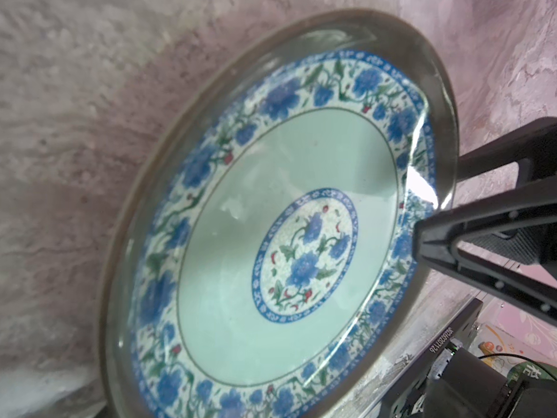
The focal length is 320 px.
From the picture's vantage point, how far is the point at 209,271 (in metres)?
0.096

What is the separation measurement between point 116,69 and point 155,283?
4.7 cm

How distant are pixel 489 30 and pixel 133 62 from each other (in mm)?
180

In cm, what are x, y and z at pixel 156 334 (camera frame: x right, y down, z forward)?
(-3.3, 3.2, 8.8)

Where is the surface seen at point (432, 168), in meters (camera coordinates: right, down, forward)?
(0.070, -0.017, 0.143)

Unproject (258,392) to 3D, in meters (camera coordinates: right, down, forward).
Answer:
(-0.008, 0.069, 0.127)

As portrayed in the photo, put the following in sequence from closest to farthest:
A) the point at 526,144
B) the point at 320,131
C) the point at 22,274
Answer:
the point at 22,274 < the point at 320,131 < the point at 526,144

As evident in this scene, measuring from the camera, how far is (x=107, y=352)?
75mm

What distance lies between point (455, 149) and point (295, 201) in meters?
0.083

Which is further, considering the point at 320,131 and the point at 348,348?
the point at 348,348

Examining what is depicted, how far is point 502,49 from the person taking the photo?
18.3cm

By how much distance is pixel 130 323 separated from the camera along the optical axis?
7.9 cm

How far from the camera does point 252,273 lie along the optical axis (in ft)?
0.356

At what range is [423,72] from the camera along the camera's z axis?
0.371 ft

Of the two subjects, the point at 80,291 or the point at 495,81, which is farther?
the point at 495,81

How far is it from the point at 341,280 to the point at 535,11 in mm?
200

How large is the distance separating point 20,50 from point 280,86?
0.054 m

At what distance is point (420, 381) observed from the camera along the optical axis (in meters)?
0.323

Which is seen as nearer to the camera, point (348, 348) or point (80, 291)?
point (80, 291)

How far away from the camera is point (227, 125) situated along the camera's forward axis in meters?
0.081

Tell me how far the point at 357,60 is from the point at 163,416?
0.113 m

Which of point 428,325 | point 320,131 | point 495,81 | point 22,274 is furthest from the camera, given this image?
point 428,325

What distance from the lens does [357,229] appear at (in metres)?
0.137
